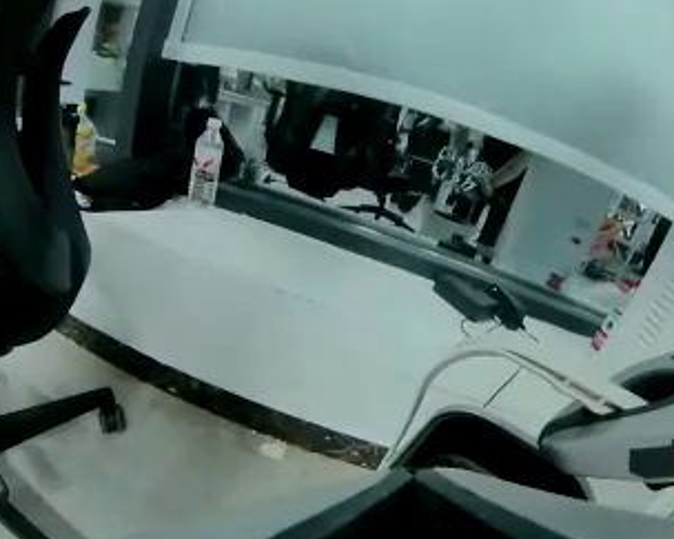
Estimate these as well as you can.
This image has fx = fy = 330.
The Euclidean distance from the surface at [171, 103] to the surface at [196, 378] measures 79.2 centimeters.
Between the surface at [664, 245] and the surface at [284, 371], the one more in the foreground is the surface at [664, 245].
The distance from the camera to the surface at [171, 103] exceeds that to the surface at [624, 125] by 34.5 centimeters.
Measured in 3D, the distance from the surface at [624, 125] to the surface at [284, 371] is 99.3 centimeters.
